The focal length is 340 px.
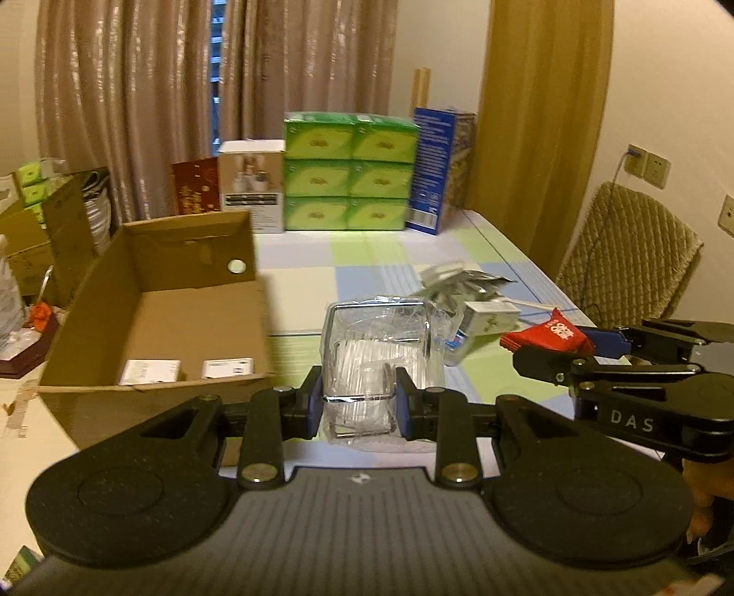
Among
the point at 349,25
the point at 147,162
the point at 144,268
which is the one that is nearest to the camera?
the point at 144,268

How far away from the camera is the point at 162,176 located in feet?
4.634

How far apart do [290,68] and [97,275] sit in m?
1.358

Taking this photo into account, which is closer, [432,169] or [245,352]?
[245,352]

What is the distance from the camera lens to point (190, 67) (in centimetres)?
115.4

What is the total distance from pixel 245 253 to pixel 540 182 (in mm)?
896

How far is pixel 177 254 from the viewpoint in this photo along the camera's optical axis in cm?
48.1

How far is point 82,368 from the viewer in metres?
0.261

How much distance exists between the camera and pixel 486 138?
813 millimetres

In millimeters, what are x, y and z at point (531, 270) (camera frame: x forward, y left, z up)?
(674, -371, 47)

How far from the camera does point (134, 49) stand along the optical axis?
3.224 feet

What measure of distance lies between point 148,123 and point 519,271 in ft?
5.308

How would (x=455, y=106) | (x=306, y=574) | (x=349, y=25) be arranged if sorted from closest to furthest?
(x=306, y=574), (x=455, y=106), (x=349, y=25)

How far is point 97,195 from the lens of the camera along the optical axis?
1.116 metres

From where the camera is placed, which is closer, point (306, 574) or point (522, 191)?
point (306, 574)

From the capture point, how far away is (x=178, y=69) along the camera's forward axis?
1.122m

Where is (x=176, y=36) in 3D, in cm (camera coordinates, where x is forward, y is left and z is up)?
(102.3, 80.9, 112.5)

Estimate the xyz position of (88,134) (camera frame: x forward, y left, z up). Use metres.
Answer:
(1.160, 1.351, 0.789)

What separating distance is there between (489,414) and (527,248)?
1.129 m

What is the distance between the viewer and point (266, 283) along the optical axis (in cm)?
55.9

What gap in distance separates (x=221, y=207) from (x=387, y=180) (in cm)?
35.2

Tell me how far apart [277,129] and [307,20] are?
0.550m

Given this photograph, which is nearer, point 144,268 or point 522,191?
point 144,268
